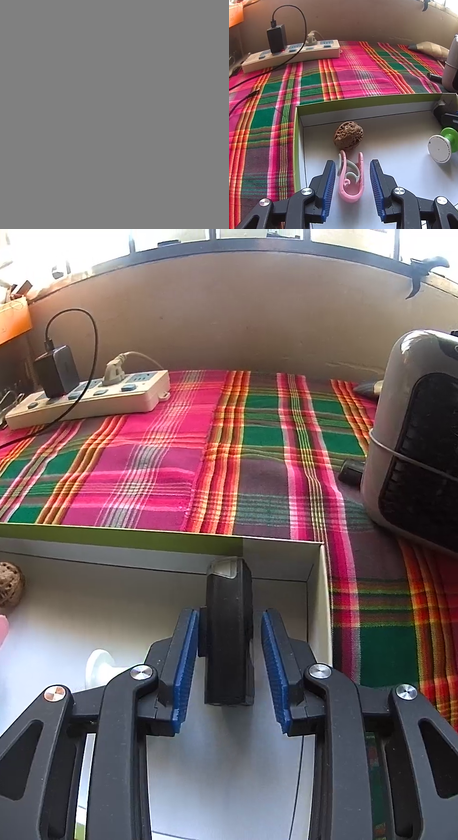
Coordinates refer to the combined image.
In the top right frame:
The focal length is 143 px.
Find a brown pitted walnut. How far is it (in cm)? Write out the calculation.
Pixel: (348, 136)
Edges: (337, 148), (358, 124)
Size in pixels = √((358 − 337)² + (148 − 124)²) = 32 px
True size ≈ 3.1 cm
Distance from the camera = focal length × true size / size in pixels = 143 × 3.1 / 32 = 13.9 cm
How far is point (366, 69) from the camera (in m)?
0.274
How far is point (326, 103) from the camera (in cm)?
15.0
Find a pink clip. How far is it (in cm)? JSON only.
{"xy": [352, 178], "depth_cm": 11.9}
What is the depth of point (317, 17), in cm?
36.6
